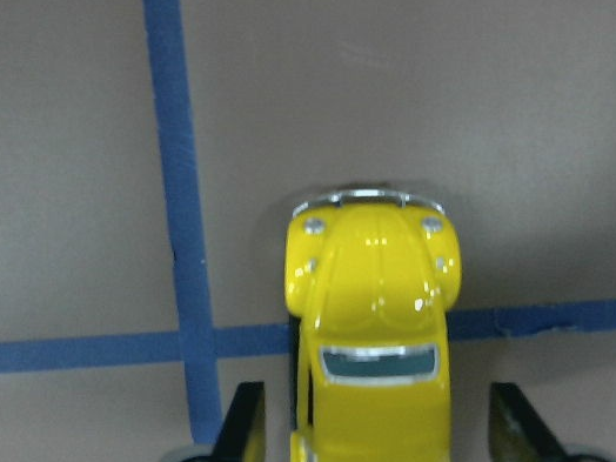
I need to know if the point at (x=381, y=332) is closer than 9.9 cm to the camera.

no

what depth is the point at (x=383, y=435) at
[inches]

5.5 in

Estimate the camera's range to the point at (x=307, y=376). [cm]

14.5 cm

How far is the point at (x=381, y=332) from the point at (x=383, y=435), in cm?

2.6 cm

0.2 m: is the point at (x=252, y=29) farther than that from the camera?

no

